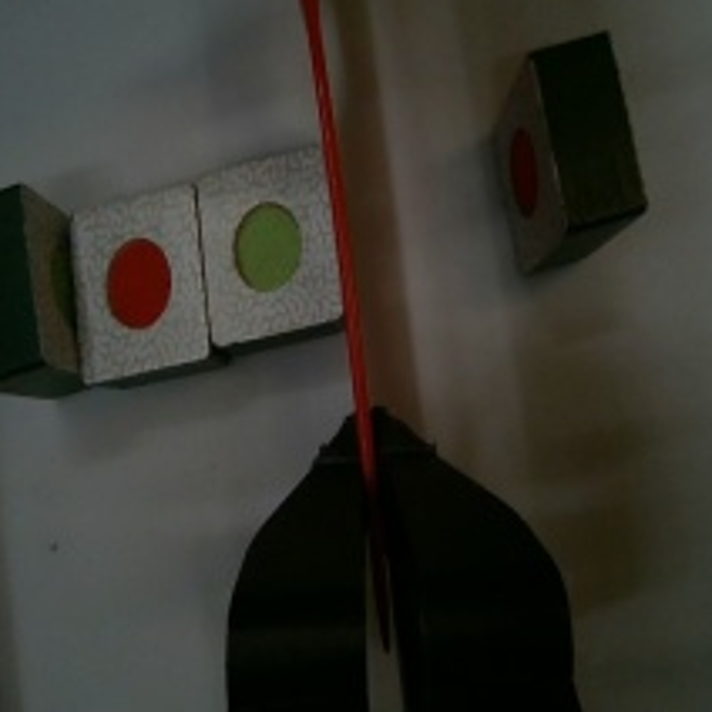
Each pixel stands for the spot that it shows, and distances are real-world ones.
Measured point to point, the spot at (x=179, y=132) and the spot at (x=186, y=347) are 6.0cm apart.
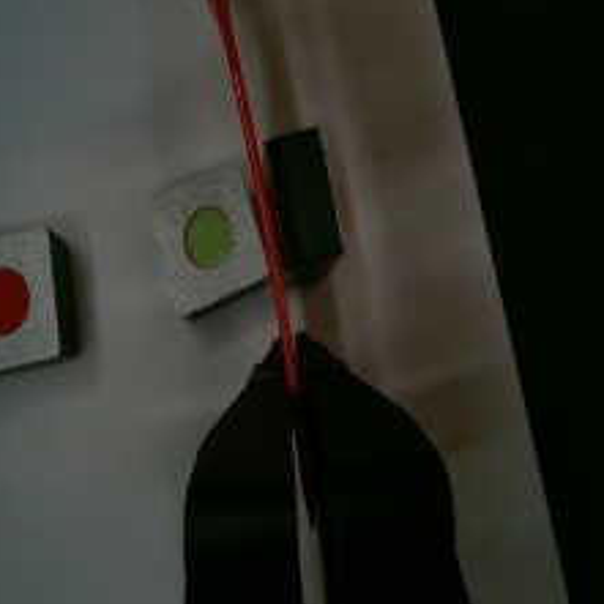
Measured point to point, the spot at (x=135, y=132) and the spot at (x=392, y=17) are 11.4cm apart.
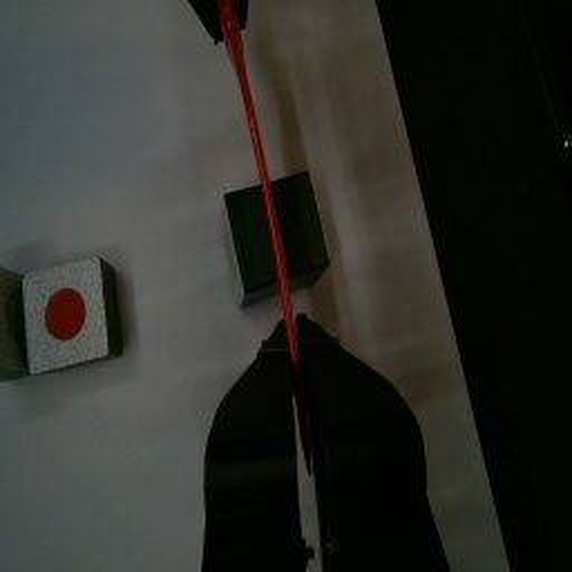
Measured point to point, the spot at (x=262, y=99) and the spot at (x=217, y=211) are 5.3cm apart.
